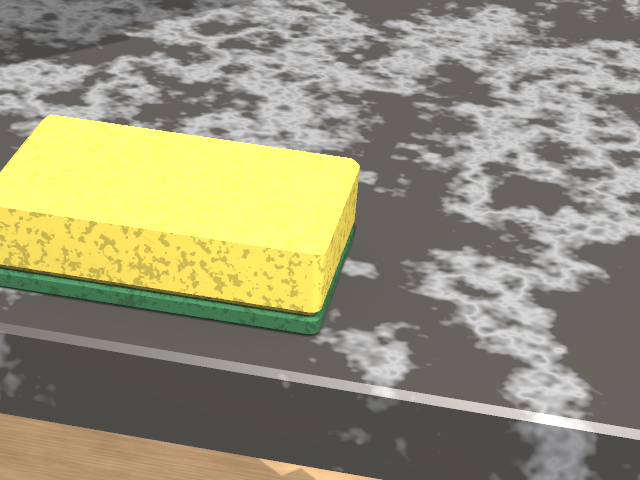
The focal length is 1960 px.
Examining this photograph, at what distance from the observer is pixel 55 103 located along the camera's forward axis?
69.5cm

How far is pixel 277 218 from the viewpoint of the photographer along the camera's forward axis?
1.844ft

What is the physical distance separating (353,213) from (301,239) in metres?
0.057

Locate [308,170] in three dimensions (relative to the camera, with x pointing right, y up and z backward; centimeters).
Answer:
(-0.3, 2.1, -59.3)

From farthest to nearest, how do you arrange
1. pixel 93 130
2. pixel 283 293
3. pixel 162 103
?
pixel 162 103, pixel 93 130, pixel 283 293

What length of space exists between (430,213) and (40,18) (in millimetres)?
210

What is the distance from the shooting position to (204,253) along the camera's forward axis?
1.817 feet

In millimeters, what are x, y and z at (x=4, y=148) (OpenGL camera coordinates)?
(-106, 31, -658)

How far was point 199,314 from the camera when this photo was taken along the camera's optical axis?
563 millimetres

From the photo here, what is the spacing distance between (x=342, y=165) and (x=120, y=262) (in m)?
0.080

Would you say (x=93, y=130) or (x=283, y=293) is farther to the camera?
(x=93, y=130)

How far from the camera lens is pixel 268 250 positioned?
1.804 ft

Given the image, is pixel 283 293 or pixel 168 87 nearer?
pixel 283 293

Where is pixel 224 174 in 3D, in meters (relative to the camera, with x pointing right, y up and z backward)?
(-0.029, 0.020, -0.586)

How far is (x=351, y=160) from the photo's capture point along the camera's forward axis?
602mm

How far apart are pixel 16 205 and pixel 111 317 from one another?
0.042 meters

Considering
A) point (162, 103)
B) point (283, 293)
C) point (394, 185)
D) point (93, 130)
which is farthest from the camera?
point (162, 103)

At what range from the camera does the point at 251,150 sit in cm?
60.3

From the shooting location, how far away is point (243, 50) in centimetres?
75.6

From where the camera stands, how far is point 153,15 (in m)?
0.782

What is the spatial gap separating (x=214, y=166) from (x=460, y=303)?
0.277 feet

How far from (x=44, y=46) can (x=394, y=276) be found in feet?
0.692

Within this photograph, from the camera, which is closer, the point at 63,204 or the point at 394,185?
the point at 63,204
